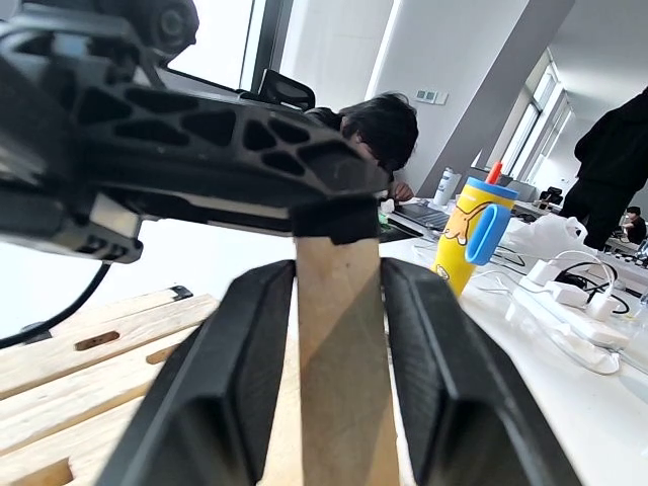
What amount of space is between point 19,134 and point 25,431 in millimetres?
189

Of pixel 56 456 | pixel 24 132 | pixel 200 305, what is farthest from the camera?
pixel 200 305

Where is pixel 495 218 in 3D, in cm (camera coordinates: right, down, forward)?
(24.4, -5.8, 44.9)

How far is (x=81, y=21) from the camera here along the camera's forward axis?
0.333 feet

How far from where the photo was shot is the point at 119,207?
10.0cm

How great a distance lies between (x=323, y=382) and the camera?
0.091 meters

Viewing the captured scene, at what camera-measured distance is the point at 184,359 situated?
61 mm

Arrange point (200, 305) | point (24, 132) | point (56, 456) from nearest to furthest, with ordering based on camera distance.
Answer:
point (24, 132)
point (56, 456)
point (200, 305)

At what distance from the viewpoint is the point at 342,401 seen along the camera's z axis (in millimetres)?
90

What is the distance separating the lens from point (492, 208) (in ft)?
1.554

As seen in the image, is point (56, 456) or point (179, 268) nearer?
point (56, 456)

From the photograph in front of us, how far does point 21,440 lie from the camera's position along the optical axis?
0.163 metres

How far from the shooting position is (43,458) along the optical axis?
0.157m

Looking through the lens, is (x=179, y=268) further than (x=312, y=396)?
Yes

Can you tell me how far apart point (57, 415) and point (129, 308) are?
0.114 meters

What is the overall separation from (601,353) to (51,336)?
73.5cm

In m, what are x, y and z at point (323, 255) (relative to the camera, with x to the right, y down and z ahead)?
(-0.002, -0.001, 0.095)

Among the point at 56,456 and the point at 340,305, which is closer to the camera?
the point at 340,305

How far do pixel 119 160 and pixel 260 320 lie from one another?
6.0 cm

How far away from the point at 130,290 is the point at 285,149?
32.7 cm

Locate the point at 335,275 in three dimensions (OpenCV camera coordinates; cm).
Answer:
(0.2, 0.6, 9.4)

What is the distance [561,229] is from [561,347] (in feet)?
2.520

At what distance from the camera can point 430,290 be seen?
0.072m
